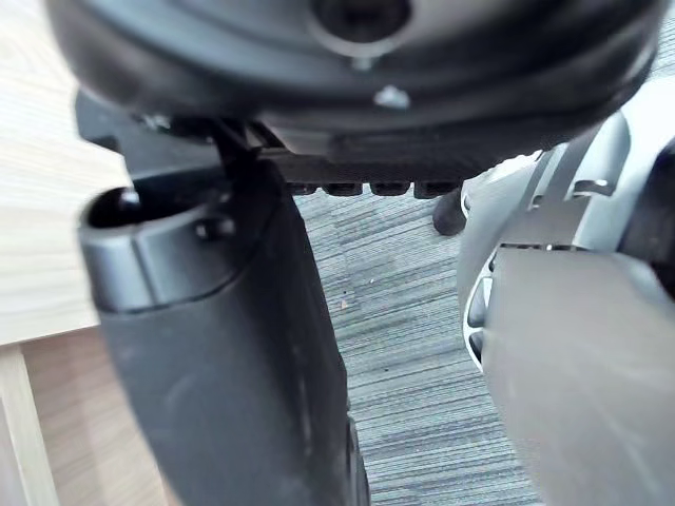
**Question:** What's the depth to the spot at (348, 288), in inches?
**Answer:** 25.3 in from the camera.

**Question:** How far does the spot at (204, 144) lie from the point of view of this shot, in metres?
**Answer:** About 0.046 m.

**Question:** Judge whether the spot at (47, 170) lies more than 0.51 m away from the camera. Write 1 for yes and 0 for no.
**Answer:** 0

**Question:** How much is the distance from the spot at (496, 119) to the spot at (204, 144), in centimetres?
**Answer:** It comes to 4.3 cm.

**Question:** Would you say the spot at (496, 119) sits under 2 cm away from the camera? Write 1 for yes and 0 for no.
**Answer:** 0

